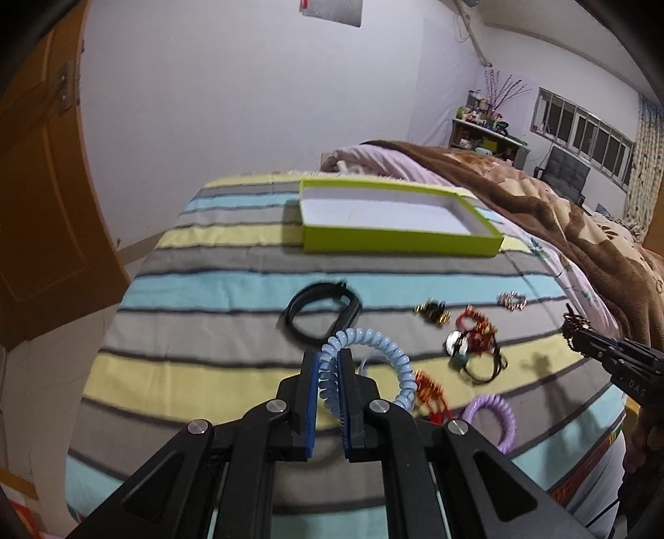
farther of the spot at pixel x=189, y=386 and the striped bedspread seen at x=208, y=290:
The striped bedspread seen at x=208, y=290.
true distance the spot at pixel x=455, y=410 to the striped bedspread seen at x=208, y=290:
0.236 m.
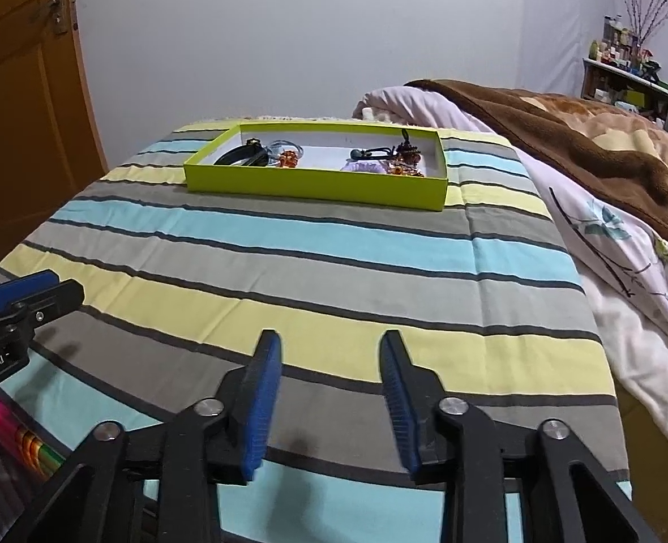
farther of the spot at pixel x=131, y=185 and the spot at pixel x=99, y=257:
The spot at pixel x=131, y=185.
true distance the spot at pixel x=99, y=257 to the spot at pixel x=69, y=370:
0.133 m.
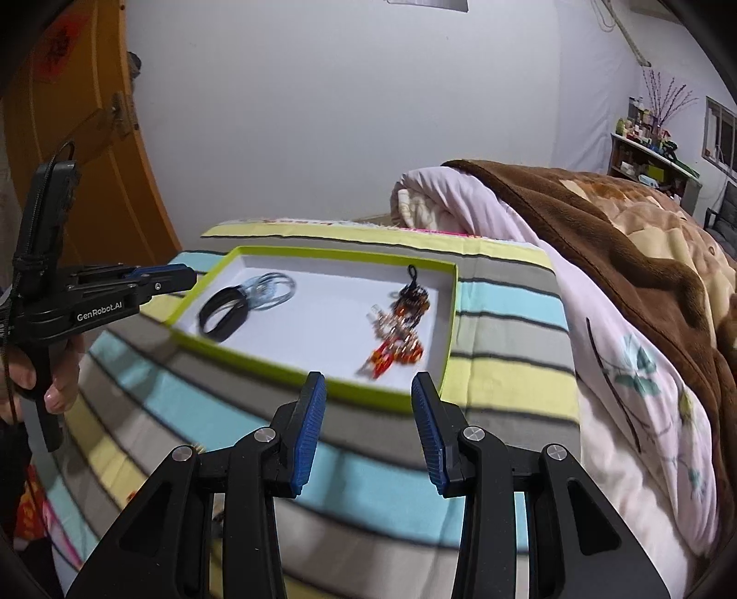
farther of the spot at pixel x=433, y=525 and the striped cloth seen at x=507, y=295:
The striped cloth seen at x=507, y=295.
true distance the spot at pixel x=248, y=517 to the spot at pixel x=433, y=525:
0.144 m.
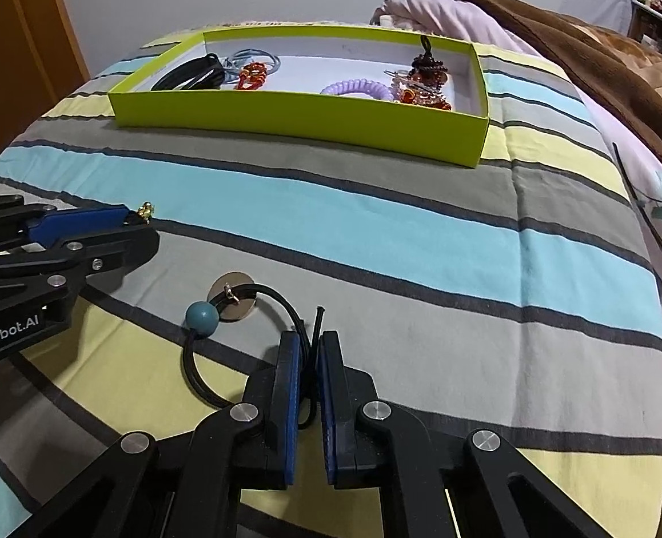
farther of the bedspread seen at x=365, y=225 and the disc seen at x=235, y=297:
The bedspread.
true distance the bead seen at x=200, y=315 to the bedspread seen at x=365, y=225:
0.085 m.
